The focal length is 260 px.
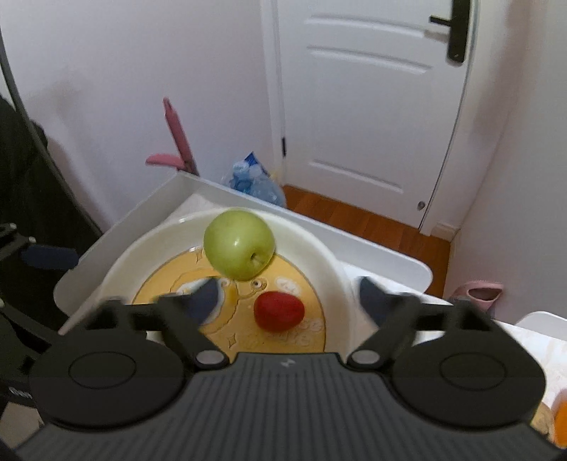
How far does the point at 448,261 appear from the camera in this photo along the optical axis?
3.591 ft

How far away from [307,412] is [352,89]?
43.26 inches

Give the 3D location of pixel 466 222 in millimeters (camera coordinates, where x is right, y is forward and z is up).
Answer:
(804, 988, -22)

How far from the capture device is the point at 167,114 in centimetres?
36.5

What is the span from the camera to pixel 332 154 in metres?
1.228

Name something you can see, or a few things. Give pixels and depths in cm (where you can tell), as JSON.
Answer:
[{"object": "water jug", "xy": [255, 181]}, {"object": "apple", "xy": [239, 244], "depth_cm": 19.1}, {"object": "plate", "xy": [330, 273], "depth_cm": 19.3}, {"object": "red fruit", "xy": [279, 311], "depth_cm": 17.6}]

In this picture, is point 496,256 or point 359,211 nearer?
point 496,256

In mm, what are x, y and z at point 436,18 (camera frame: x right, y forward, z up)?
(483, 567, 647)

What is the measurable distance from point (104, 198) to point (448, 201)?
1.326 metres

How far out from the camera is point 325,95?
1.036 meters

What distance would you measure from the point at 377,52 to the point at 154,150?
0.856 m

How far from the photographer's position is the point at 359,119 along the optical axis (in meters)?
1.035

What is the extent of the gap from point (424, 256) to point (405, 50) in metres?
0.903

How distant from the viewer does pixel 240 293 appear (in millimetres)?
211

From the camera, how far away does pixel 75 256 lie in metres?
0.174

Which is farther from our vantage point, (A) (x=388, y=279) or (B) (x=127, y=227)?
(B) (x=127, y=227)

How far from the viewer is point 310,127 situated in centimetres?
118.3

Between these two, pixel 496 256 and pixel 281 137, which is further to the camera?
pixel 281 137
